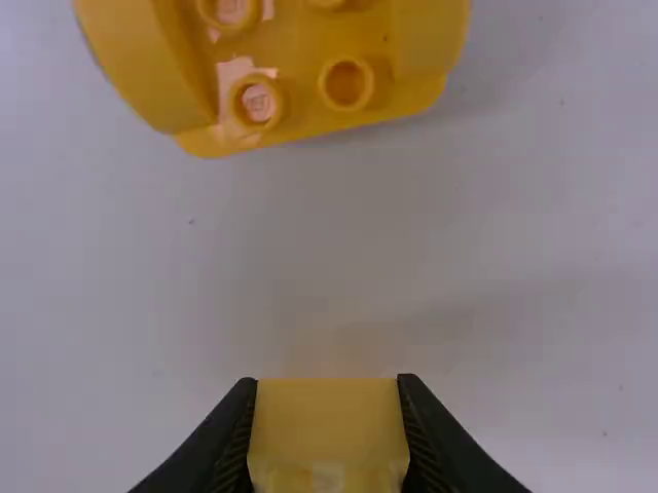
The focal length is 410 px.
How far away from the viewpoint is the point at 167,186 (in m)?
0.098

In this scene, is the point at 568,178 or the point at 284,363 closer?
the point at 568,178

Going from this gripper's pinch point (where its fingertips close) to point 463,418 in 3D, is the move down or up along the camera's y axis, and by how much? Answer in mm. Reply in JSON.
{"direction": "down", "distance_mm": 20}

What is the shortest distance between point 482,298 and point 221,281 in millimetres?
72

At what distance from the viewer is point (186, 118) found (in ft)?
0.224

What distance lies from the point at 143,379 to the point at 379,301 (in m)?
0.079

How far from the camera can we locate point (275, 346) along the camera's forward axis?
119mm

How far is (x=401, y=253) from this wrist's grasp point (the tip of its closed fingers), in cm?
4.0

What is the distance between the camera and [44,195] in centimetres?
10.0

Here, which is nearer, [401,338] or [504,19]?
[504,19]

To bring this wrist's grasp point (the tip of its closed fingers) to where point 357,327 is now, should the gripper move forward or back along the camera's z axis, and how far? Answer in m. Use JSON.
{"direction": "forward", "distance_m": 0.021}

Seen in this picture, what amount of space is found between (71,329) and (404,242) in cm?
10.0

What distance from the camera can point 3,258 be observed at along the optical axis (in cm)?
10.8

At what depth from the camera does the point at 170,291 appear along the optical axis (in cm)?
11.2

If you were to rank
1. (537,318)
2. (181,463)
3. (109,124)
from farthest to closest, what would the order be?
1. (537,318)
2. (109,124)
3. (181,463)

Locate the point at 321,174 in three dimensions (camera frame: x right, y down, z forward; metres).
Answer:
(-0.002, -0.018, 0.096)

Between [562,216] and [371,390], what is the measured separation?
0.064 meters

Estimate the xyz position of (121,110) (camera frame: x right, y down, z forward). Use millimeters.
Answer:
(-47, -32, 91)

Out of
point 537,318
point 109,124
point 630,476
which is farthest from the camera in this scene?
point 630,476

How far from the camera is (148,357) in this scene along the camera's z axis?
0.402 feet

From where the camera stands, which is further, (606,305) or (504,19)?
(606,305)

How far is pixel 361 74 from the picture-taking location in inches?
2.61

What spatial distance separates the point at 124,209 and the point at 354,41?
7.1cm

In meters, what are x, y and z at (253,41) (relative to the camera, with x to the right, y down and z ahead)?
(-0.012, -0.034, 0.064)

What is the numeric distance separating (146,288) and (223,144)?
0.057m

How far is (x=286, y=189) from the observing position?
0.322 feet

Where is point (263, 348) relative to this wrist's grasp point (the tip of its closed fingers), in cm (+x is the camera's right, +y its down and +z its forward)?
(-2.0, -0.6, 2.5)
